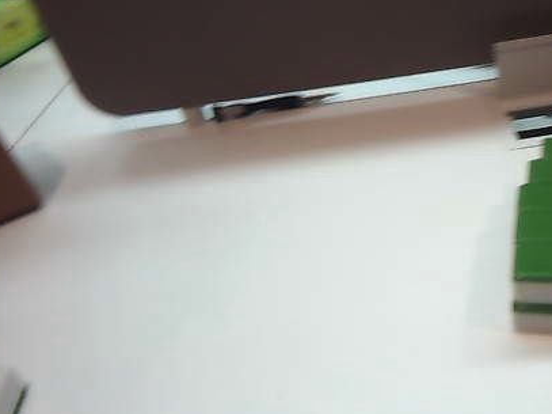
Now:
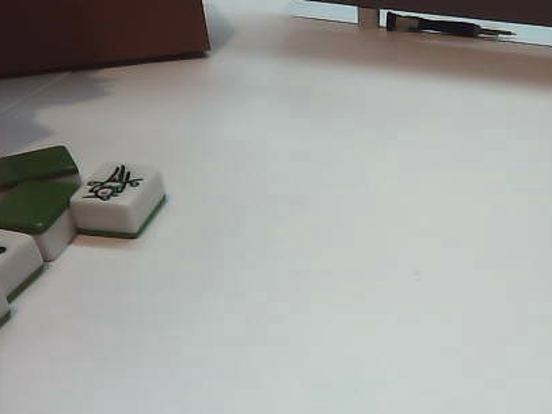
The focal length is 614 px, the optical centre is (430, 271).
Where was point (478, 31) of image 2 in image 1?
[303, 101]
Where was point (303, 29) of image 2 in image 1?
[132, 144]
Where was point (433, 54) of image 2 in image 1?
[265, 139]
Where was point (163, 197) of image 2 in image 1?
[23, 388]
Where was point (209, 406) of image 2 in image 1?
out of view
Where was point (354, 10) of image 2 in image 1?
[177, 112]
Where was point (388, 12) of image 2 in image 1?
[211, 106]
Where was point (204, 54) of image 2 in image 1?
[37, 205]
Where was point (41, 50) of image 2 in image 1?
out of view
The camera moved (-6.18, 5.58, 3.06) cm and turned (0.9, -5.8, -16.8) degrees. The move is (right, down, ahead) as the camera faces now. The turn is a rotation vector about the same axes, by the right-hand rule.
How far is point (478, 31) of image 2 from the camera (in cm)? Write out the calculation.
Match in image 1: (303, 101)
Lens distortion: small
Without the rotation = (303, 101) rotated by (-0.9, 5.8, 16.8) degrees = (418, 93)
Shift in y = 93 - 31 = 62 px
Pixels from centre = 93 - 271 = -178 px
Depth = (focal length · move down - pixels from centre · move ahead) / shift = (614 · 5.58 - (-178) · 3.06) / 62 = (3426.12 - (-544.68)) / 62 = 3970.8 / 62 = 64.0 cm
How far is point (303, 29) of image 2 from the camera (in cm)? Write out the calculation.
Match in image 1: (132, 144)
Lens distortion: small
Without the rotation = (132, 144) rotated by (-0.9, 5.8, 16.8) degrees = (251, 90)
Shift in y = 90 - 29 = 61 px
Pixels from centre = 90 - 271 = -181 px
Depth = (focal length · move down - pixels from centre · move ahead) / shift = (614 · 5.58 - (-181) · 3.06) / 61 = (3426.12 - (-553.86)) / 61 = 3979.98 / 61 = 65.2 cm
